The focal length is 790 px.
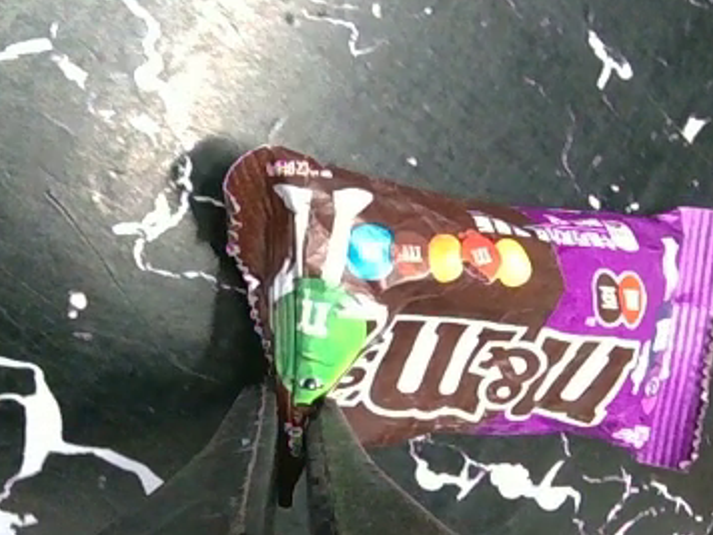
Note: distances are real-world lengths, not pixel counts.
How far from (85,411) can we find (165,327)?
0.021 metres

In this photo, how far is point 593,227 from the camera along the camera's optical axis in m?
0.164

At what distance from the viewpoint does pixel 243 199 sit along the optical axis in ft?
0.427

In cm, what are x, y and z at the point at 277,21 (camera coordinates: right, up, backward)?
(-1.4, 4.3, -13.9)

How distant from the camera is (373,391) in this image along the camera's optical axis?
0.464 feet

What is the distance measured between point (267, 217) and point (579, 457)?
0.121 m

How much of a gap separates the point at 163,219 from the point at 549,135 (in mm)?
88

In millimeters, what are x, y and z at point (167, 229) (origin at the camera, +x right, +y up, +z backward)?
(-33, 7, -137)

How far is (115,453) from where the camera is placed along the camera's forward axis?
0.463 ft

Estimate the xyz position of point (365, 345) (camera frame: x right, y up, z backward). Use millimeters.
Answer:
(1, -13, -134)

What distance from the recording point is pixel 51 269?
0.421ft

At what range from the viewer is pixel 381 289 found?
0.132m

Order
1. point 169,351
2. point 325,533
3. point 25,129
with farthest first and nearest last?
point 169,351 > point 25,129 > point 325,533

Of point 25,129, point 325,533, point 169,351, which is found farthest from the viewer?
point 169,351

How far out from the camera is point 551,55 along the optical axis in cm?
17.1

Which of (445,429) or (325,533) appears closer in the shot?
(325,533)

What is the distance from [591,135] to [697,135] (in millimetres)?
36

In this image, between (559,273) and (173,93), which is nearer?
(173,93)

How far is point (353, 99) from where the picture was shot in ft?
0.492

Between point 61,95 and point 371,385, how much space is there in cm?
7.2

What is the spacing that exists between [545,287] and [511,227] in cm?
1.3

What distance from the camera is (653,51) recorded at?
186mm

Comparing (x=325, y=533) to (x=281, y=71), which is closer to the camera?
(x=325, y=533)
